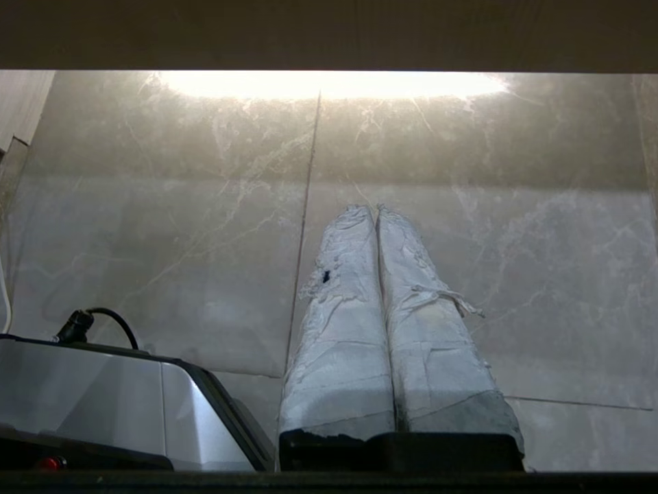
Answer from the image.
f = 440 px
Query: Depth of the point at (654, 287) minus depth of the point at (614, 32) (millimeters)? Just the number.
Result: 151
Query: At what distance from the camera does the point at (643, 397) appear (millimeters)? Just the number.
Result: 624
Query: distance camera the point at (568, 223)
(Unit: millimeters) Just the number.
Result: 721
Query: Identify the one closer to the camera: the point at (219, 457) or the point at (75, 300).
Result: point at (219, 457)
